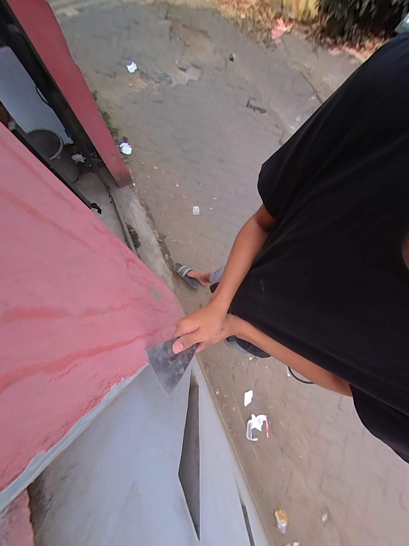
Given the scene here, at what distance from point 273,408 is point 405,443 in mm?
1487

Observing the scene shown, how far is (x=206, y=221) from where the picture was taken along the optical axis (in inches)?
69.84

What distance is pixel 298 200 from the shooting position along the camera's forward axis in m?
0.249

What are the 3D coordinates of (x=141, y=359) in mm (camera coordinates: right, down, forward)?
(-86, 118, 239)

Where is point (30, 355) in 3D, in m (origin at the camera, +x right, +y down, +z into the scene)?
(-0.095, 0.045, 0.095)

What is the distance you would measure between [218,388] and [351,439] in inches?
42.02

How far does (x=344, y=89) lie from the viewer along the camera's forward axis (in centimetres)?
17.7

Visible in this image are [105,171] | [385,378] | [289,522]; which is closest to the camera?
[385,378]

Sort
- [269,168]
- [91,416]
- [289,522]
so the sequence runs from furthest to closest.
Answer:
1. [289,522]
2. [269,168]
3. [91,416]

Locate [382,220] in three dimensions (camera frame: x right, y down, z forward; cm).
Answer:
(17.1, -5.0, 16.7)

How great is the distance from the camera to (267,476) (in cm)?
131.7

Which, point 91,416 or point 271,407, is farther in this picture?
point 271,407

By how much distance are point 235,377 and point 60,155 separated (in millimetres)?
2545

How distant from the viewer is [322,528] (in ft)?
4.263

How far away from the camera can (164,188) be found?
6.233 feet

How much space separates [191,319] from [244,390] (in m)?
1.464

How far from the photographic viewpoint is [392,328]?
17.7 centimetres

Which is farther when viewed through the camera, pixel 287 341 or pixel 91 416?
pixel 287 341

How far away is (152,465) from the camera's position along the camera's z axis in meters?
0.220

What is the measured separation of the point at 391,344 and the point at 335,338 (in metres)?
0.056

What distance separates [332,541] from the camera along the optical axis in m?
1.281

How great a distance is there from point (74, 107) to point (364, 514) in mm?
3552

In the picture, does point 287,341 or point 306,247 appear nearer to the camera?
point 306,247
